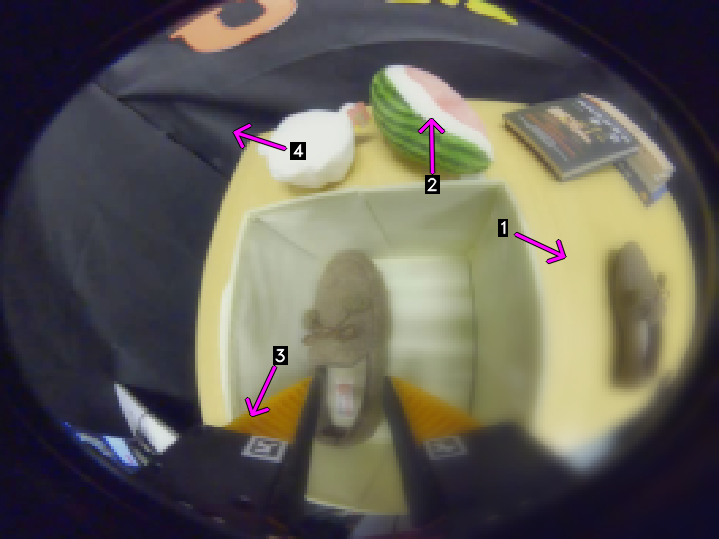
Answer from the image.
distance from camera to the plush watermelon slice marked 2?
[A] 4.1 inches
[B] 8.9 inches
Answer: B
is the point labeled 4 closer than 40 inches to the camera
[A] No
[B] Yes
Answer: B
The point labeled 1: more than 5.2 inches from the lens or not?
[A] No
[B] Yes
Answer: B
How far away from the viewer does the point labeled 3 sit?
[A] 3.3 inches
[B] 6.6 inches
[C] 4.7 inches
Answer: A
